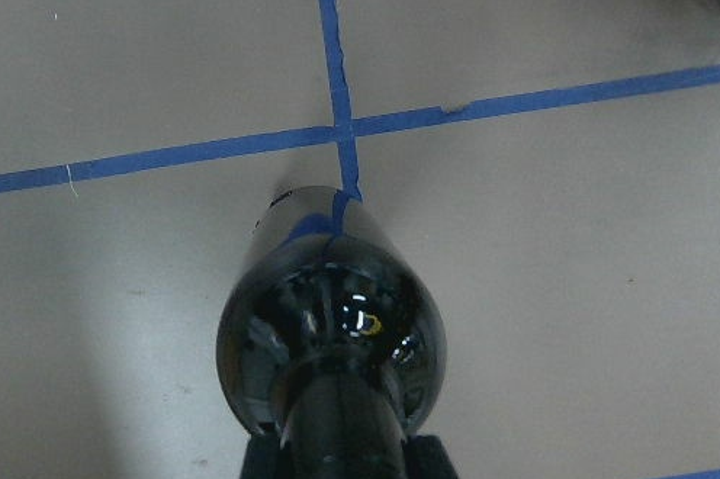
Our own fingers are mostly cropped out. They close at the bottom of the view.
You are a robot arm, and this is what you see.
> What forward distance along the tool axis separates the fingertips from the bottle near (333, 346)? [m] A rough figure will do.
~0.02 metres
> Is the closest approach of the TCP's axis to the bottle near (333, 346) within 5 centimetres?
yes
